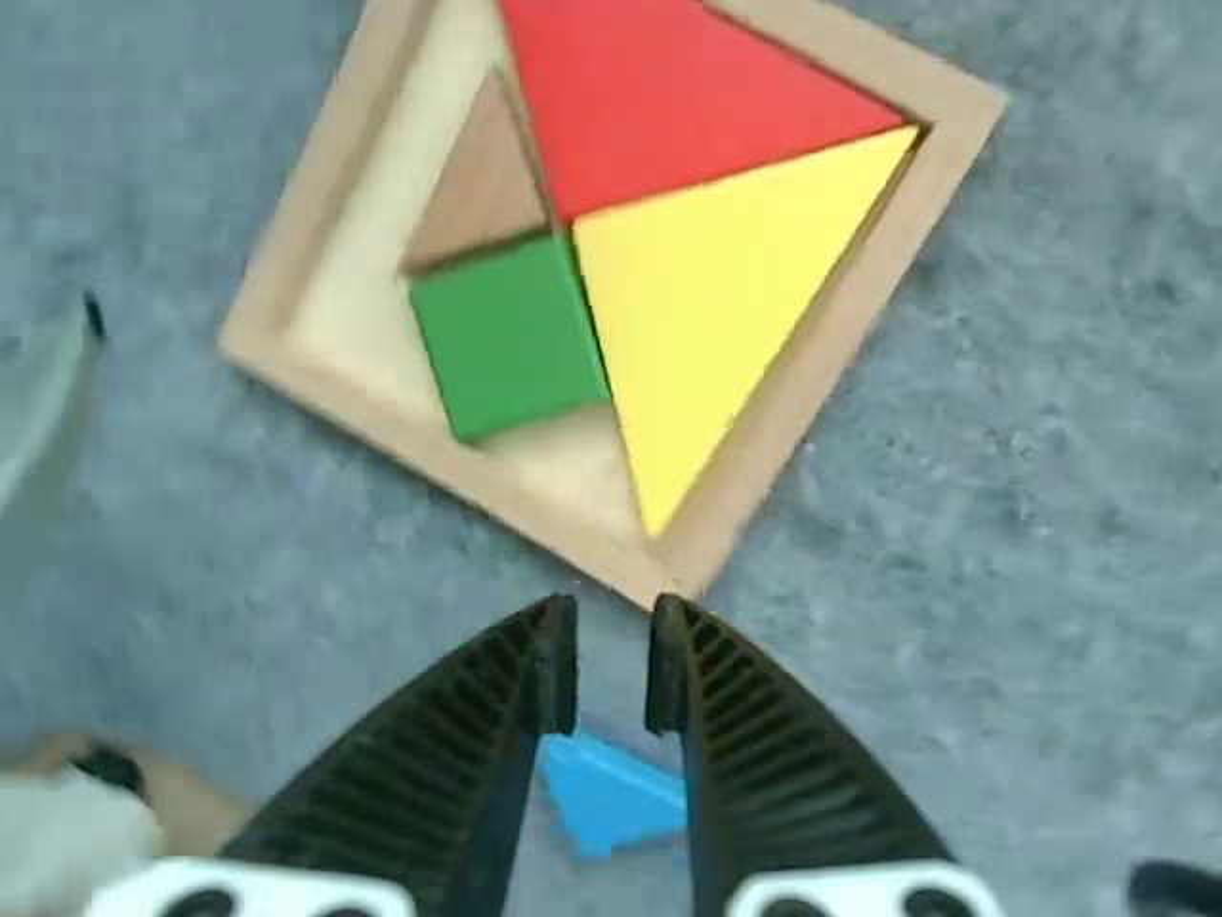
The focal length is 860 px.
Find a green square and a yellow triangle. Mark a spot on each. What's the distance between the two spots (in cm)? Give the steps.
Green square: pixel (506, 335), depth ≈ 17.4 cm
Yellow triangle: pixel (726, 308), depth ≈ 16.7 cm
Offset across the image ≈ 4.4 cm
Depth offset = 17.4 − 16.7 = 0.7 cm
Total distance = √(offset across the image² + depth offset²) = √(4.4² + 0.7²) = 4.5 cm
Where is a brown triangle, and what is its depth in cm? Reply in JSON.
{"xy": [487, 191], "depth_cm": 17.3}
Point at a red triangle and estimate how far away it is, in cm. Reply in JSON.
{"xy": [688, 98], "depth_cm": 16.3}
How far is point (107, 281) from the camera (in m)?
0.20
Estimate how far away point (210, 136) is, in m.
0.19
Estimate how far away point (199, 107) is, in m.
0.19
